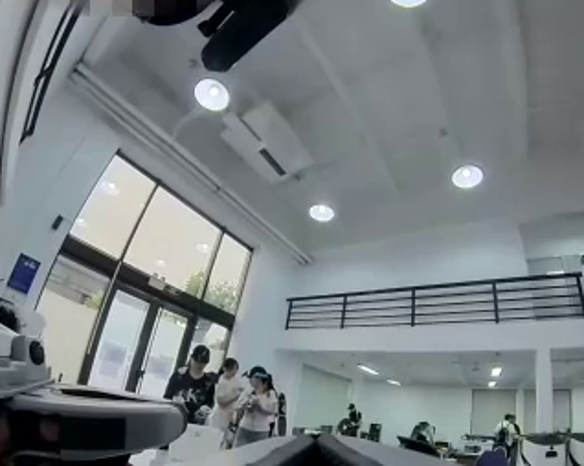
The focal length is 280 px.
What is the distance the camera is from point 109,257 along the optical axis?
3.90 m

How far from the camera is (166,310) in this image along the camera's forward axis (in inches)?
175.92

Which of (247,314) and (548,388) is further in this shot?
(247,314)

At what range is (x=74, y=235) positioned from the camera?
3.58 m

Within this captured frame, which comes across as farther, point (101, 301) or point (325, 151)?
point (325, 151)

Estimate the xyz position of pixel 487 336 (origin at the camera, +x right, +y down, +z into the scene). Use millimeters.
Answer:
(3073, 1501, 3507)

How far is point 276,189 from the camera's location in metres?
6.31

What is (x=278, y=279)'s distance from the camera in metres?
6.22

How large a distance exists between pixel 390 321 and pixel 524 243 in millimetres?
3115

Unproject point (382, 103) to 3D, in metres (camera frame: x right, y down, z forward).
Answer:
(1.465, -2.233, 4.527)

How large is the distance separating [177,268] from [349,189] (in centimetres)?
377.7

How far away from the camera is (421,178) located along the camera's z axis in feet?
17.62

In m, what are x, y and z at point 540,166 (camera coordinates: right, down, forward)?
(4.679, -1.573, 4.274)

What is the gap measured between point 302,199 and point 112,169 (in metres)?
3.81

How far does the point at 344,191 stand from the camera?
6.03 meters

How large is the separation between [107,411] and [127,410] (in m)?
0.01

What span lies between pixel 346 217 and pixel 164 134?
4.10m

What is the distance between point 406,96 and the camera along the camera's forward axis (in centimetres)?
431.0

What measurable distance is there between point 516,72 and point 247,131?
4319 millimetres

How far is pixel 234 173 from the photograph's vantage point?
552.8 centimetres

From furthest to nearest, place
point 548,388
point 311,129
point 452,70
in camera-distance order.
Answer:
1. point 311,129
2. point 452,70
3. point 548,388

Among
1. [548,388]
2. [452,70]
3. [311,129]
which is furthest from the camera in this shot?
[311,129]

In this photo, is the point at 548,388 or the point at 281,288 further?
the point at 281,288
